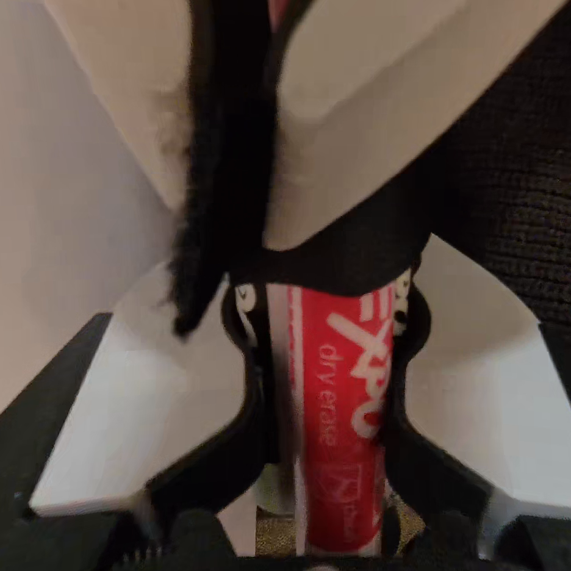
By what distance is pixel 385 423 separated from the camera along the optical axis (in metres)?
0.082

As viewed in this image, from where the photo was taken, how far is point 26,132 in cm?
13.5

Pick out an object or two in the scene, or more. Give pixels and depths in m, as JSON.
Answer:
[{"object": "black strap", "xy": [215, 171], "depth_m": 0.049}, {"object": "red-labelled marker", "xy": [341, 405], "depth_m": 0.076}]

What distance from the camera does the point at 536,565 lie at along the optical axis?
5.6 centimetres

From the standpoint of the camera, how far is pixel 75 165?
140mm
